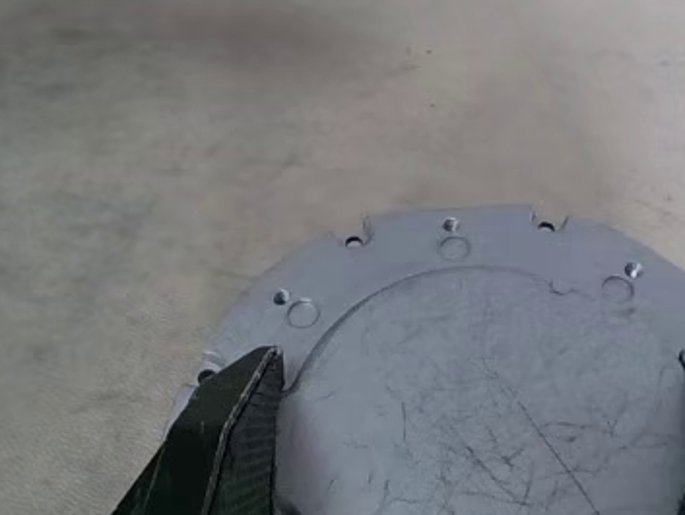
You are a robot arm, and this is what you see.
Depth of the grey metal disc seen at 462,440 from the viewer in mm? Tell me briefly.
Roughly 99 mm from the viewpoint.
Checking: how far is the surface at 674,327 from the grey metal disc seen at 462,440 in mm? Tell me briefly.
Best guess: 37 mm.
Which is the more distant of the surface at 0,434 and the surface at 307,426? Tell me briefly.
Farther: the surface at 0,434
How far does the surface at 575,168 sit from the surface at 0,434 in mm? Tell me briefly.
That's roughly 133 mm.
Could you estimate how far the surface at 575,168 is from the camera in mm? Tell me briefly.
That's 179 mm.
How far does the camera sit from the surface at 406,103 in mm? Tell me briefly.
Approximately 194 mm.
